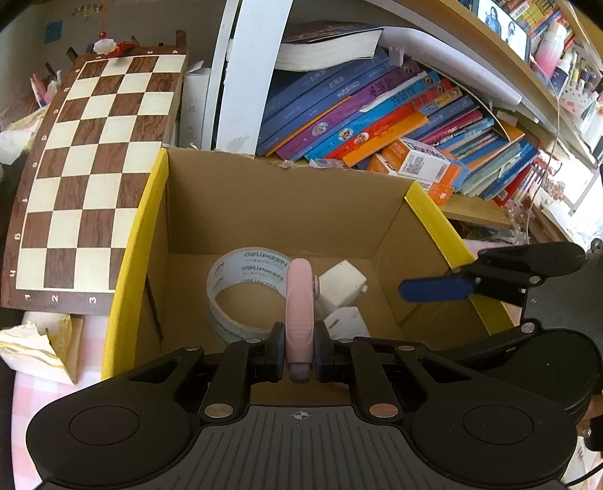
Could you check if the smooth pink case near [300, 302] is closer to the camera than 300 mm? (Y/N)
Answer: Y
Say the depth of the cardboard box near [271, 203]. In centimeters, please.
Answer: The depth is 24.2 cm.
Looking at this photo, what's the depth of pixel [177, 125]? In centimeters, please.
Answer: The camera is 27.6 cm from pixel [177, 125].
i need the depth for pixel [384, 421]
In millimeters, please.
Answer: Estimated at 55 mm.
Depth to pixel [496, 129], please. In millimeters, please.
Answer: Maybe 398 mm.
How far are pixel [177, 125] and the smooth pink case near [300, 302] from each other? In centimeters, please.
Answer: I get 26.1 cm.
